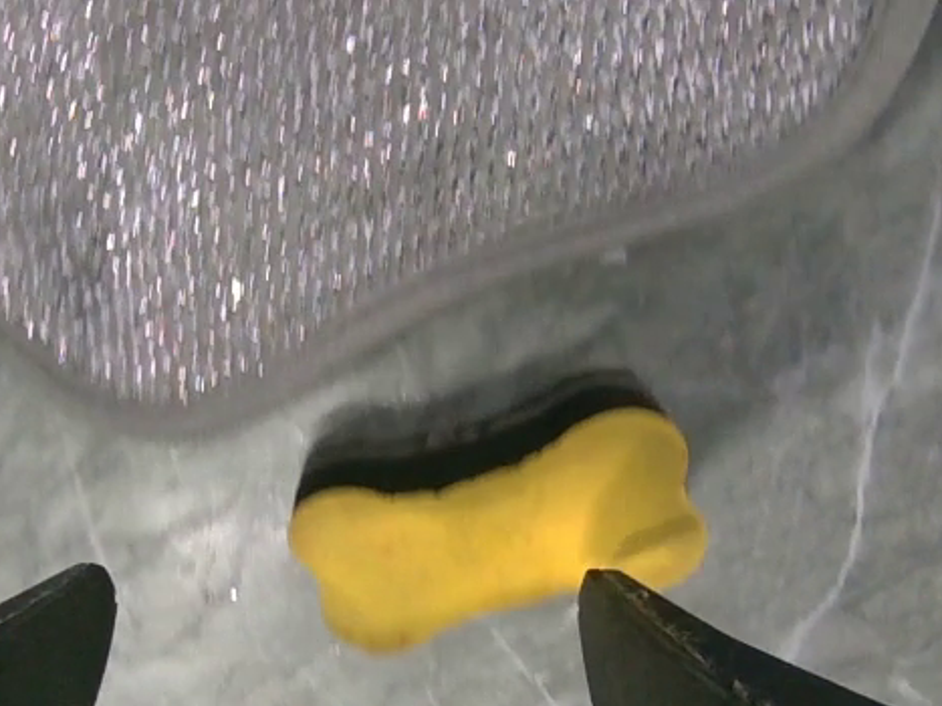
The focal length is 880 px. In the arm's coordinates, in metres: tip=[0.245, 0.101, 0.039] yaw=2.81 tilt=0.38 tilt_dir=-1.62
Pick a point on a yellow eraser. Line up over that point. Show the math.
Yellow eraser: at (456, 523)
Where the gripper would land: (358, 544)
Gap right in the image ≈ 0.017 m
Gap up in the image ≈ 0.005 m
Image right, in the arm's axes = (cos(yaw), sin(yaw)) = (cos(2.81), sin(2.81)) = (-0.946, 0.326)
Image up, in the arm's axes = (-sin(yaw), cos(yaw)) = (-0.326, -0.946)
Move = gap right * image right + gap up * image up = 0.017 * (-0.946, 0.326) + 0.005 * (-0.326, -0.946) = (-0.018, 0.001) m
Target = tip + move = (0.245, 0.101) + (-0.018, 0.001) = (0.227, 0.102) m
Length of the move = sqrt((-0.018)^2 + 0.001^2) = 0.018 m
Lined up before the move (within 0.02 m)? 0.018 < 0.02, so yes
